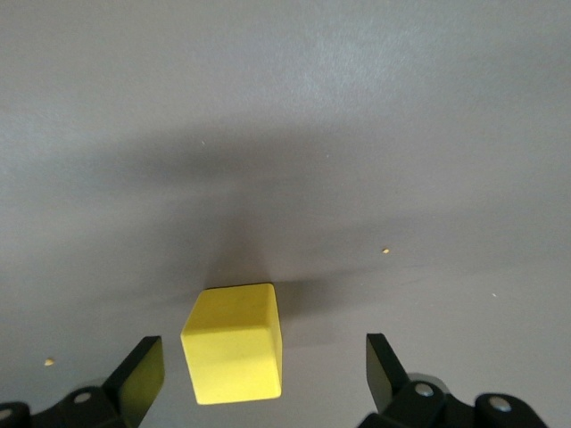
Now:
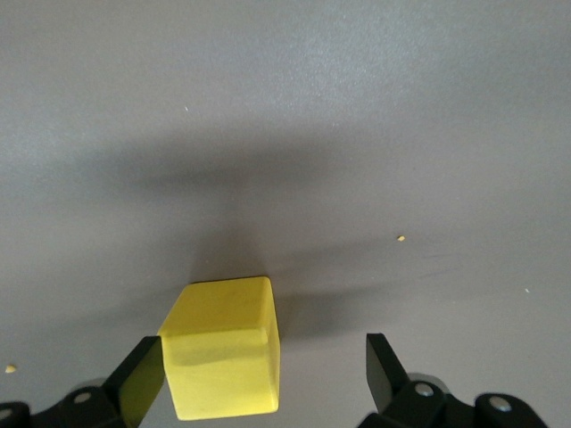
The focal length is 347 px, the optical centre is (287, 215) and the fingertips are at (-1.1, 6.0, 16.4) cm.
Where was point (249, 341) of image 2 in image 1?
[257, 339]
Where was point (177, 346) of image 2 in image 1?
[196, 343]
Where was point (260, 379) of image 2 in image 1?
[266, 370]
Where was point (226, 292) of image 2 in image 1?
[236, 297]
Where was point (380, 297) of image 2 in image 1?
[368, 300]
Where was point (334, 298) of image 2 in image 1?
[329, 300]
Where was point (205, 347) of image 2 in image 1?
[220, 343]
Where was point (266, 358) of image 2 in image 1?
[271, 353]
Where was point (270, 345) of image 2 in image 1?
[275, 342]
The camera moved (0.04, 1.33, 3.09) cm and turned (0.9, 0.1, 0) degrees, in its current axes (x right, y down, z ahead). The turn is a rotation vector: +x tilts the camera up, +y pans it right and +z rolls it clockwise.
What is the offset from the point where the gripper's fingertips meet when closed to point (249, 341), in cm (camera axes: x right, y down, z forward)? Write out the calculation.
Match in image 1: (257, 339)
Lens distortion: small
With the camera's turn undone = (257, 339) rotated by (-0.9, -0.1, 0) degrees = (256, 345)
Disparity in x = 256 − 249 = 7 px, too small to triangulate
Depth by eye ≈ 15.1 cm
Right of the camera = (x − centre x) × depth / focal length = (249 − 287) × 15.1 / 347 = -1.7 cm
Down from the camera = (y − centre y) × depth / focal length = (341 − 215) × 15.1 / 347 = 5.5 cm
Offset = (right, down, depth) − fingertips = (-1.7, 5.5, 15.1) − (-1.1, 6.0, 16.4) = (-0.6, -0.5, -1.3) cm
Would closing now pinch that exact spot? yes
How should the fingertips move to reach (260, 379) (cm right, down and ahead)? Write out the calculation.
Match in image 1: (266, 370)
Lens distortion: small
With the camera's turn undone = (266, 370) rotated by (-0.9, -0.1, 0) degrees = (265, 377)
Disparity in x = 265 − 260 = 5 px, too small to triangulate
Depth by eye ≈ 15.6 cm
Right of the camera = (x − centre x) × depth / focal length = (260 − 287) × 15.6 / 347 = -1.2 cm
Down from the camera = (y − centre y) × depth / focal length = (379 − 215) × 15.6 / 347 = 7.4 cm
Offset = (right, down, depth) − fingertips = (-1.2, 7.4, 15.6) − (-1.1, 6.0, 16.4) = (-0.1, 1.4, -0.8) cm
Would closing now pinch that exact spot? maybe
